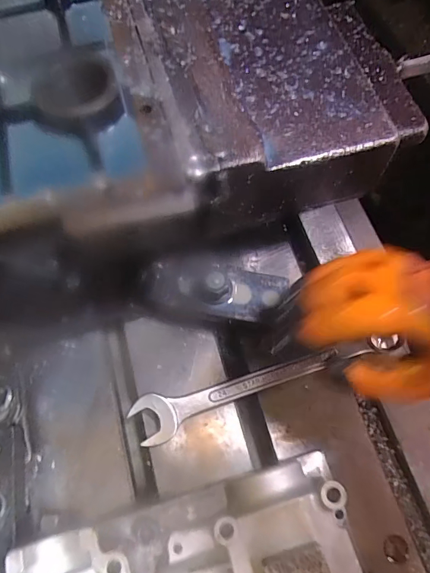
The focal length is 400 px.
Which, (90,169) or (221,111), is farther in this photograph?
(221,111)

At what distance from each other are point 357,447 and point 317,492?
0.086 meters

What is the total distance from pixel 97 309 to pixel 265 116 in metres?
0.232

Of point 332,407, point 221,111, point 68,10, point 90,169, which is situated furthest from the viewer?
point 332,407

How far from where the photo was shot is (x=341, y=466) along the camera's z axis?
0.356 meters

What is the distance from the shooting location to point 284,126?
0.944ft

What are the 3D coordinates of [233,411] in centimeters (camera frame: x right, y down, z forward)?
(1.7, 11.6, 37.1)

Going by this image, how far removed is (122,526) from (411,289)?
281 millimetres

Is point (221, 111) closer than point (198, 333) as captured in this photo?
Yes

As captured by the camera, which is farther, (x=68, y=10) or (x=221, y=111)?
(x=68, y=10)

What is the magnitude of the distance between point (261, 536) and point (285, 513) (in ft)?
0.075

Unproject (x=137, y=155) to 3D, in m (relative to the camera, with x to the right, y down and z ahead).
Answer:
(-0.050, -0.084, 0.255)

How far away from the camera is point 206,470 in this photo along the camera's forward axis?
0.349 metres

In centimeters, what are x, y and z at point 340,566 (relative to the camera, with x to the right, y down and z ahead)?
(8.6, 19.3, 27.4)

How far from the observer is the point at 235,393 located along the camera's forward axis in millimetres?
365

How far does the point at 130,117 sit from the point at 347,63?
0.177 metres

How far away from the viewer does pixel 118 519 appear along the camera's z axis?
1.050 feet

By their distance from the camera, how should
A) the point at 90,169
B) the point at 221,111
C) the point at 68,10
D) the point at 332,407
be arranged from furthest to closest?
the point at 332,407 > the point at 68,10 > the point at 221,111 > the point at 90,169

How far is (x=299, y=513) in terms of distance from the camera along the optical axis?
0.927 ft

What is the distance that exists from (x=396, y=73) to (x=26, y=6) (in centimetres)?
31.9

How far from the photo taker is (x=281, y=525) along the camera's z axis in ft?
0.916

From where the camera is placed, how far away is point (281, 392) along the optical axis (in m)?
0.374

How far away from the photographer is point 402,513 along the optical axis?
34.2cm
